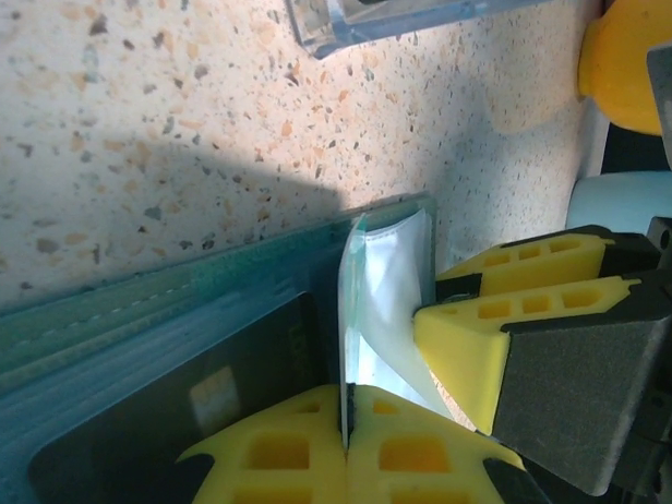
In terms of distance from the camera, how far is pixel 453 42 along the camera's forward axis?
0.15 meters

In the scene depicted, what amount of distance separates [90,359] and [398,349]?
9.5 cm

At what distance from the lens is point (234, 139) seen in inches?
3.24

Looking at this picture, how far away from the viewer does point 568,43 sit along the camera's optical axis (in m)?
0.27

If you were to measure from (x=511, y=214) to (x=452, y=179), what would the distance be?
89 millimetres

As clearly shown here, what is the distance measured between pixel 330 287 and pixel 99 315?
5.7 cm

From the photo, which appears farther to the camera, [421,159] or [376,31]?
[421,159]

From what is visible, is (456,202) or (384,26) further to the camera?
(456,202)

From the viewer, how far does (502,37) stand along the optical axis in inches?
7.12

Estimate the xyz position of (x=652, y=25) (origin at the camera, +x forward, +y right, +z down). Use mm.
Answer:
(257, 195, -139)

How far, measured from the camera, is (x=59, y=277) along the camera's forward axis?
0.204 feet

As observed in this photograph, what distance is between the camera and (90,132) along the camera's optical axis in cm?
6.2

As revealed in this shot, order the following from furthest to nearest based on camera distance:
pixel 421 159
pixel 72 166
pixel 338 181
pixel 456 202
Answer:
pixel 456 202
pixel 421 159
pixel 338 181
pixel 72 166

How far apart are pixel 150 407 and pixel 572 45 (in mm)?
327

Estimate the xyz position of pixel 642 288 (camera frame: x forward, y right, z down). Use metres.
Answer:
(0.109, 0.080, 0.010)

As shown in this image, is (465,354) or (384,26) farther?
(465,354)

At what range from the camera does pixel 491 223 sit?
212 millimetres

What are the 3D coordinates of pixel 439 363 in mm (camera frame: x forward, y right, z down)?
(136, 33, 36)

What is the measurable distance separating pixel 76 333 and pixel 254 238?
3.8cm

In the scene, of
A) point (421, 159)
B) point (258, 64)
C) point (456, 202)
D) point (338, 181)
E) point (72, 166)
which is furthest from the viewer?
point (456, 202)

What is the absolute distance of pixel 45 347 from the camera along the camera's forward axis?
6.1cm

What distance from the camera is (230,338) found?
87mm
